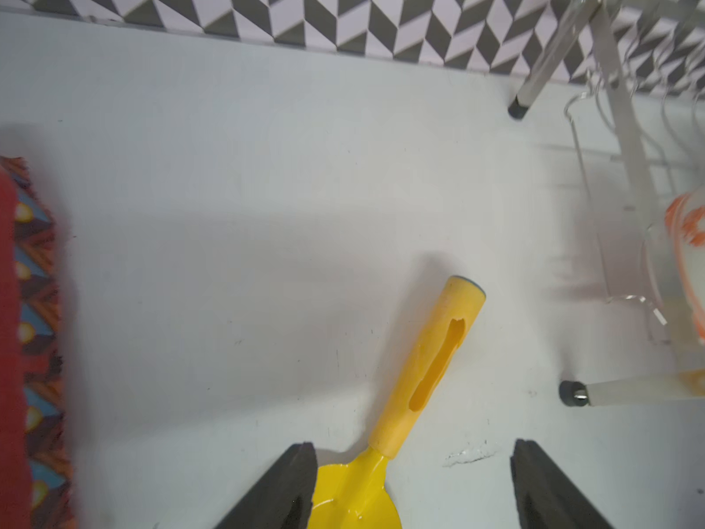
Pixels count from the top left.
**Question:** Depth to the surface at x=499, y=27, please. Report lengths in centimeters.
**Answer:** approx. 25.8 centimeters

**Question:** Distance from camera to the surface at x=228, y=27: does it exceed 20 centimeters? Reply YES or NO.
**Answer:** YES

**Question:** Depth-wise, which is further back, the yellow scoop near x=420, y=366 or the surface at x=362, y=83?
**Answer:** the surface at x=362, y=83

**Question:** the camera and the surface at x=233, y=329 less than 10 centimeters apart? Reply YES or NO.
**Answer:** NO

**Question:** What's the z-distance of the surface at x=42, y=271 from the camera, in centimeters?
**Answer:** approx. 16.4 centimeters

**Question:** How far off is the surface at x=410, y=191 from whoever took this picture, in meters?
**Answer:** approx. 0.231 meters

